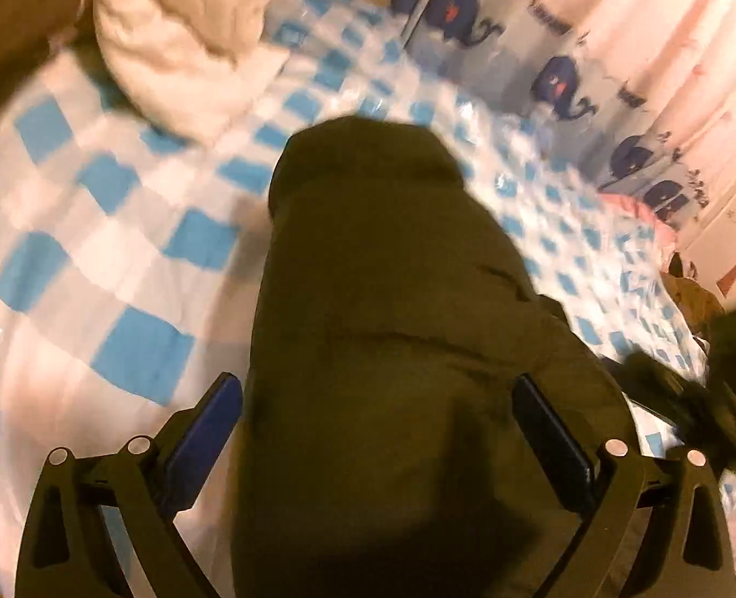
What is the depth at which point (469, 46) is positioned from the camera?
759 millimetres

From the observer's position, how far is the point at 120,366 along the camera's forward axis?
0.484 ft

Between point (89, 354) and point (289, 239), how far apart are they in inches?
5.27

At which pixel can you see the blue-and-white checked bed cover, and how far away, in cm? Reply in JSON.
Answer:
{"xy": [122, 265], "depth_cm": 18.0}

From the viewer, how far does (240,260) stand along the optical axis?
0.245m

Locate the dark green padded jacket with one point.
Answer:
(388, 341)

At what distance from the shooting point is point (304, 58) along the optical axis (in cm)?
46.7

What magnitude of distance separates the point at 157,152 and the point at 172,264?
138mm

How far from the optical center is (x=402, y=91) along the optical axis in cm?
59.4

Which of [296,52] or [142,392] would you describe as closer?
[142,392]

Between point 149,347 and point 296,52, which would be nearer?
point 149,347

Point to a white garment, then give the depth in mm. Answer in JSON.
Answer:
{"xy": [181, 42], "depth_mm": 240}

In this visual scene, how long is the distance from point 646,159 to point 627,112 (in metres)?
0.260

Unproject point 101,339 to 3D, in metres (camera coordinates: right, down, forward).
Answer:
(-0.153, 0.026, 0.146)

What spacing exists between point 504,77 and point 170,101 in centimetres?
97.8

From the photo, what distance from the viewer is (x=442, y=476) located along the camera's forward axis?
9.9cm

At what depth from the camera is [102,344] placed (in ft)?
0.475

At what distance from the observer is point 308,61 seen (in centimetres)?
47.1

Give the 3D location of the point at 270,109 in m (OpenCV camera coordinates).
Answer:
(-0.138, -0.261, 0.398)

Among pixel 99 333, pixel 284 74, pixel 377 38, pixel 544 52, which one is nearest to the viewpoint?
pixel 99 333
